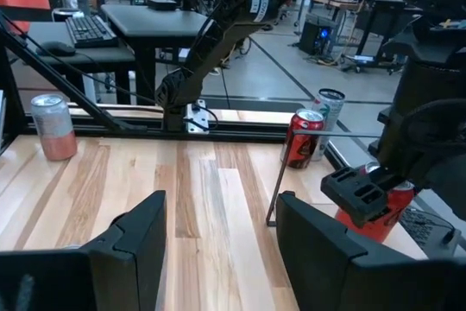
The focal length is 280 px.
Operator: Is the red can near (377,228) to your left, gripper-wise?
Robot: No
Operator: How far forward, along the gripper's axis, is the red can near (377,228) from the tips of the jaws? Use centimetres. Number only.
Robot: 21.5
